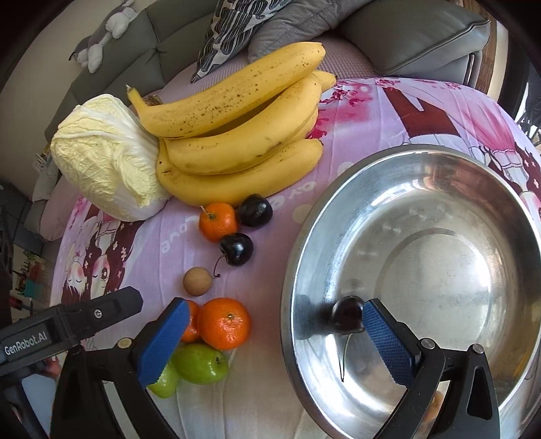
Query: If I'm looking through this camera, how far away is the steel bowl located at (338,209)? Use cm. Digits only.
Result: 13.8
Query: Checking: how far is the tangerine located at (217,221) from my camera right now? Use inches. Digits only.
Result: 6.7
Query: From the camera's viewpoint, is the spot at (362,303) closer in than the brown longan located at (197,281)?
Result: Yes
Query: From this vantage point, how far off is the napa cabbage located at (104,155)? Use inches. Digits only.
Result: 4.9
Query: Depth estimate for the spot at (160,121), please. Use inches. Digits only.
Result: 5.4
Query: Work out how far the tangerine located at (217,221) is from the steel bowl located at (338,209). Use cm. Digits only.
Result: 9.7
